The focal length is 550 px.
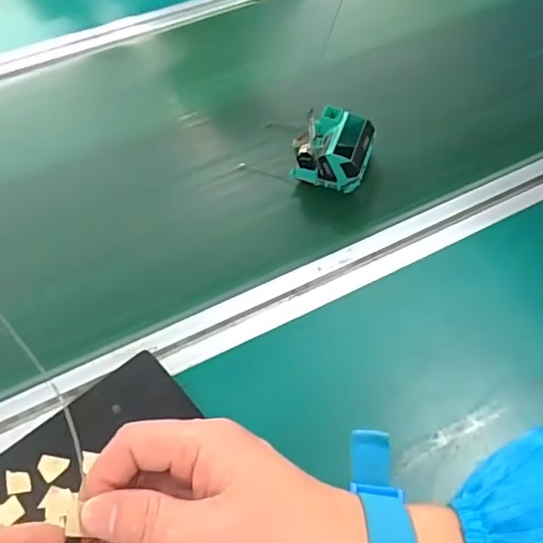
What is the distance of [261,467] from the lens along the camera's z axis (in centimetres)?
23.3

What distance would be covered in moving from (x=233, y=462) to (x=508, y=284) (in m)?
0.295

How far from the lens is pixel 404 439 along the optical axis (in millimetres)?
401

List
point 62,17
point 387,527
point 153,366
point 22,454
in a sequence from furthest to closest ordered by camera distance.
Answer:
point 62,17 > point 153,366 > point 22,454 > point 387,527

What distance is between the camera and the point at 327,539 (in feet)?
0.735

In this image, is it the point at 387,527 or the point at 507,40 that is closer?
the point at 387,527

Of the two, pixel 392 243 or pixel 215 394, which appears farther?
pixel 392 243

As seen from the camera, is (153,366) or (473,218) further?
(473,218)

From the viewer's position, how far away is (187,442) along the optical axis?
0.241m

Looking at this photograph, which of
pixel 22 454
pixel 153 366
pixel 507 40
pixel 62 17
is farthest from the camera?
pixel 62 17

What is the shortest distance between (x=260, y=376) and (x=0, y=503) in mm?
181

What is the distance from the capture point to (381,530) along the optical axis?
232mm

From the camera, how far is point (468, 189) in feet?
1.644

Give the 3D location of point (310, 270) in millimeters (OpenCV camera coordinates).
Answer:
(31, -1, 437)

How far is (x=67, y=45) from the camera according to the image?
65.9 centimetres

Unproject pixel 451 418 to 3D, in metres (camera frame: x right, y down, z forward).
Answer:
(0.130, 0.106, 0.395)

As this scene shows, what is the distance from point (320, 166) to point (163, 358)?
8.45 inches

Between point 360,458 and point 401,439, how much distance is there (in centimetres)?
14.4

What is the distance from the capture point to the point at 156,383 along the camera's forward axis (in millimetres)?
373

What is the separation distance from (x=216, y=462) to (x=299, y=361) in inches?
7.37

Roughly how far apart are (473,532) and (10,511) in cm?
25.5

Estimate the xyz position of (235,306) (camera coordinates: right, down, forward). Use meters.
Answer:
(-0.028, 0.027, 0.428)

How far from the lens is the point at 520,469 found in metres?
0.247
